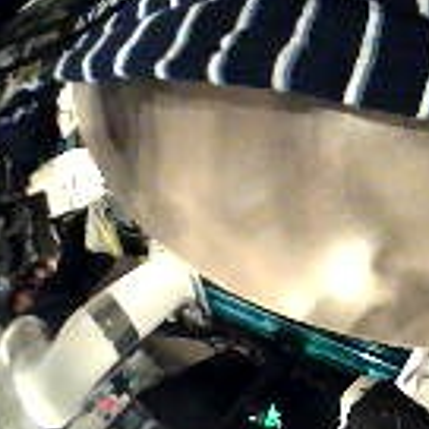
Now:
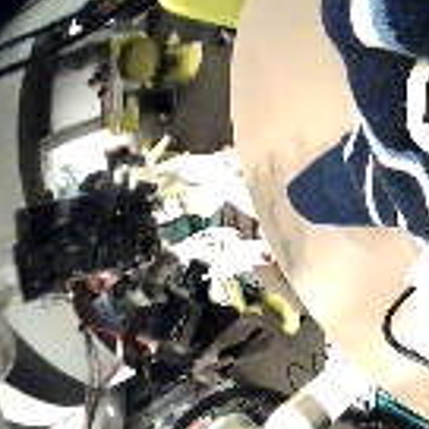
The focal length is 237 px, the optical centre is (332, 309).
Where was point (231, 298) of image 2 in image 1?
[107, 243]
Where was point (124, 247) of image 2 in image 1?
moved
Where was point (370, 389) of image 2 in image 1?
[196, 286]
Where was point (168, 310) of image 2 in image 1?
moved
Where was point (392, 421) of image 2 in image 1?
[237, 334]
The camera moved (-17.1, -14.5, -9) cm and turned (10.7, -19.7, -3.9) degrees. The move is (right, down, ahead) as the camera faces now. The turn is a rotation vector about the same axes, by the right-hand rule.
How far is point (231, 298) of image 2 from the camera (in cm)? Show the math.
In image 1: (107, 243)
Lens distortion: too large to triangulate
Depth by eye ~ 146.6 cm
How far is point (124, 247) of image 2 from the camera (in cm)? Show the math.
In image 1: it moved, so can't triangulate
Depth by eye ~ 17.4 cm
